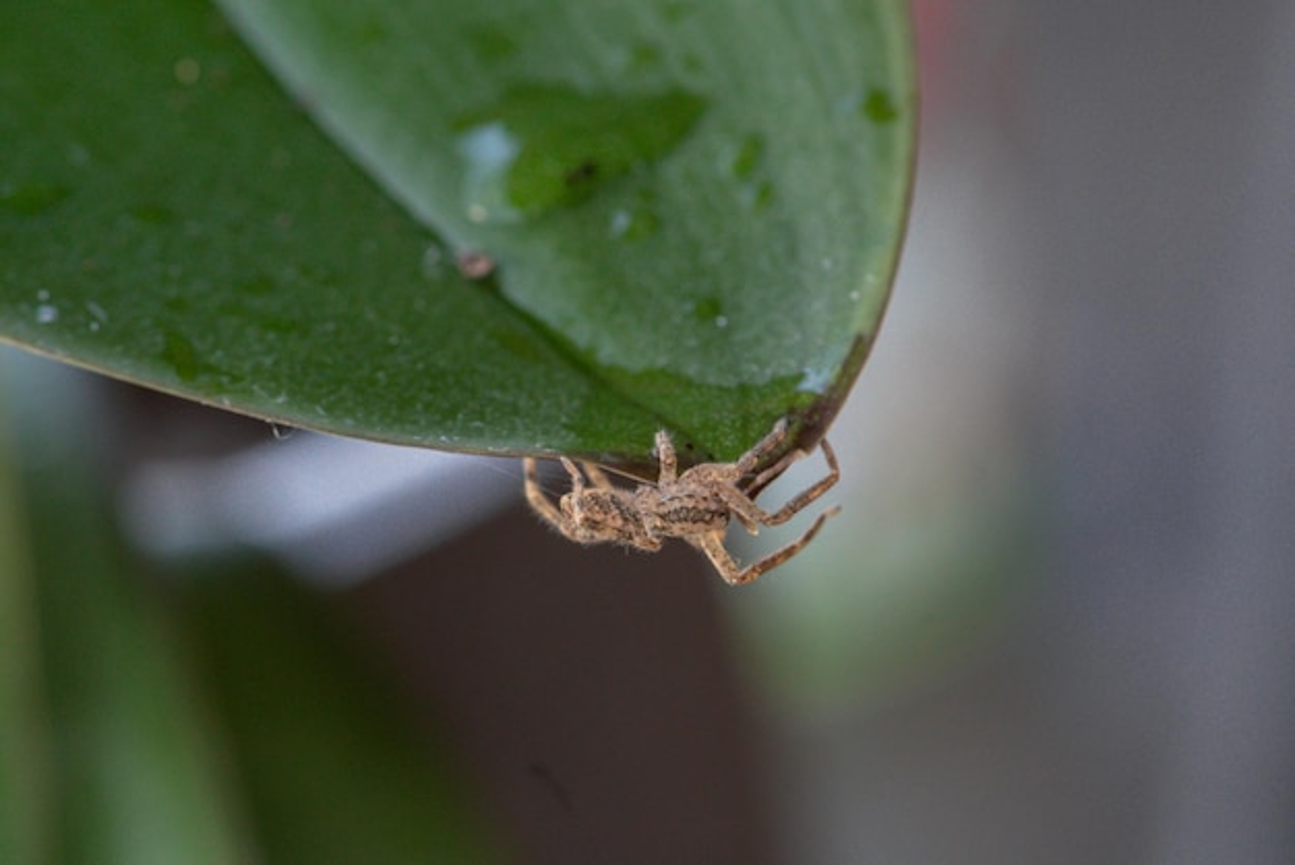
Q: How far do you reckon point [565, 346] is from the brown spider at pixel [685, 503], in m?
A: approx. 0.032 m
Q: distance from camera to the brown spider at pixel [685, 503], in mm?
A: approx. 114 mm
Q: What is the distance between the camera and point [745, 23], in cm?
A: approx. 8.1 cm
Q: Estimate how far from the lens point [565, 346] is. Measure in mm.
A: approx. 84 mm
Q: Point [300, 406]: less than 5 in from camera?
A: yes
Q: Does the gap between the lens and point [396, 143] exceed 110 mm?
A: no
